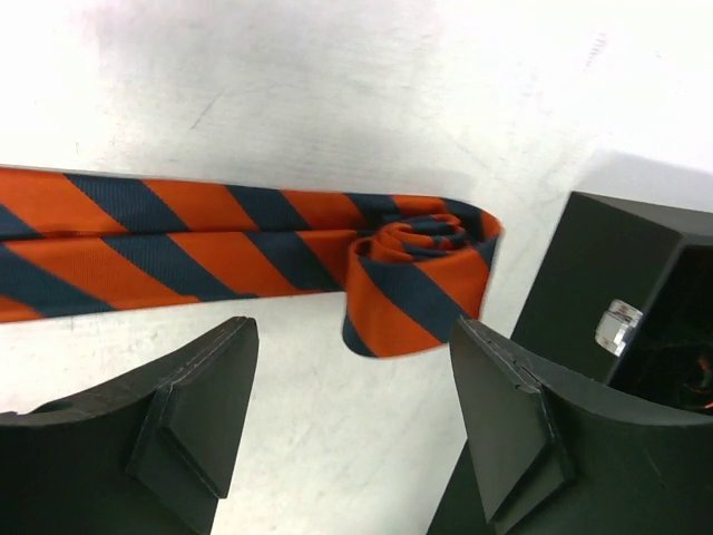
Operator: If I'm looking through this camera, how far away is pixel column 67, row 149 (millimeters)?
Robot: About 165 mm.
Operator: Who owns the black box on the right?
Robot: The photo can't show who owns the black box, so I can't tell.
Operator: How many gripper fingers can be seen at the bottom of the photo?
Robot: Two gripper fingers can be seen.
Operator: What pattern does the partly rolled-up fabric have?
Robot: It has diagonal stripes in orange and dark navy.
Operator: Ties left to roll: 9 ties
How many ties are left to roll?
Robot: 9 ties
